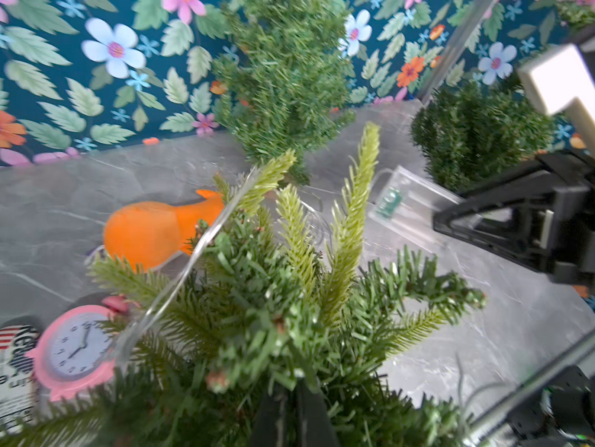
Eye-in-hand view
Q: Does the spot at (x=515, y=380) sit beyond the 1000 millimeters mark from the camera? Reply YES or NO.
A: NO
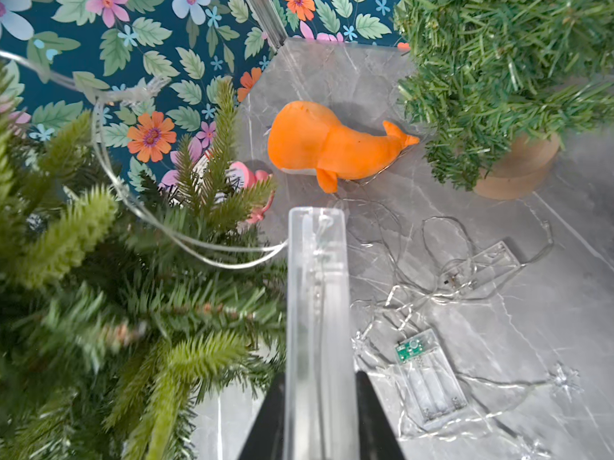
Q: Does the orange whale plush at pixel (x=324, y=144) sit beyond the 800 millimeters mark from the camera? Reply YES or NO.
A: NO
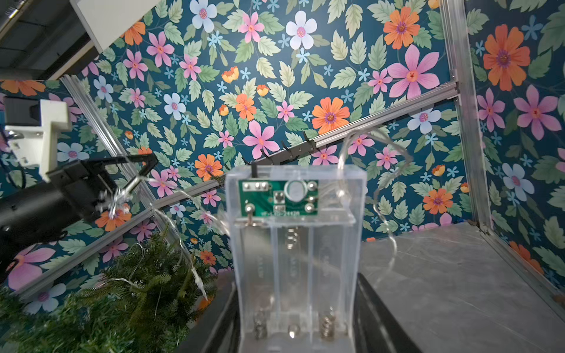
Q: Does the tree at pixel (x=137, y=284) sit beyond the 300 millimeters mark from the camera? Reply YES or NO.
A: YES
